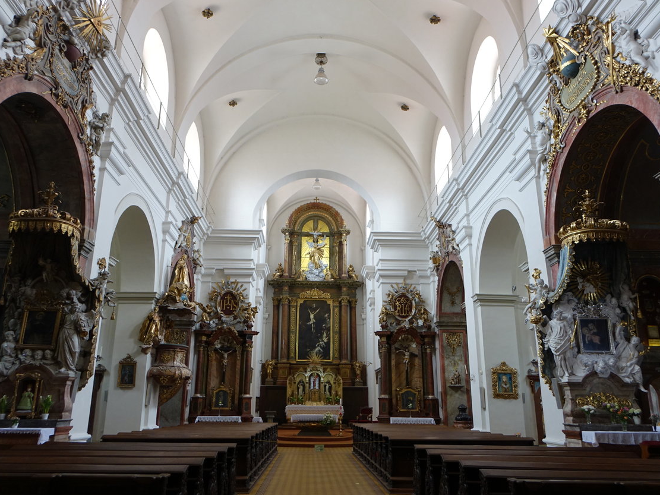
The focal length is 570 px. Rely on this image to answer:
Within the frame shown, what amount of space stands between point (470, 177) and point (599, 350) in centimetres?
569

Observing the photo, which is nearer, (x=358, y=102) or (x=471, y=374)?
(x=471, y=374)

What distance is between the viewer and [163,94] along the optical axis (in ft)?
39.7

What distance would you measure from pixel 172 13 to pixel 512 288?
8896mm

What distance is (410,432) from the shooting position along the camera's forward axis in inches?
367

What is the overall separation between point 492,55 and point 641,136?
5149mm

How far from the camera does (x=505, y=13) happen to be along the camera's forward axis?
9476 millimetres

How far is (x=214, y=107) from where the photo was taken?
15605 mm

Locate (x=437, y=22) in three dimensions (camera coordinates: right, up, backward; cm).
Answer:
(225, 471, -1193)

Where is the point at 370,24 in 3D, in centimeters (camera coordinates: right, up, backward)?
(89, 485, -1236)

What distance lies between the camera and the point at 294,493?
7.70m

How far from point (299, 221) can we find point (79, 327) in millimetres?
17483

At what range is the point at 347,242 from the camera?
24.7m

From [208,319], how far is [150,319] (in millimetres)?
4509

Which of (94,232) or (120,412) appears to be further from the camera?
(120,412)

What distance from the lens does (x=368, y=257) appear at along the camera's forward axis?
21583 mm

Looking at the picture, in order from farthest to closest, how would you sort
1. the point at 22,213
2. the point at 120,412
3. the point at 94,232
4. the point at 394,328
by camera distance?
1. the point at 394,328
2. the point at 120,412
3. the point at 94,232
4. the point at 22,213

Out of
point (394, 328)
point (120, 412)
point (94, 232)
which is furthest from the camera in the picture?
point (394, 328)

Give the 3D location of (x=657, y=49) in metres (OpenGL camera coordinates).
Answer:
(3.11, 1.88, -5.41)

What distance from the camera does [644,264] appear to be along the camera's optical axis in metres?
7.48

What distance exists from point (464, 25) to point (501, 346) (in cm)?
666

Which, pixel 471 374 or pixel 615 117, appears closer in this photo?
pixel 615 117

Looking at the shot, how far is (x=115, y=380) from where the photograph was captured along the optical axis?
10626mm
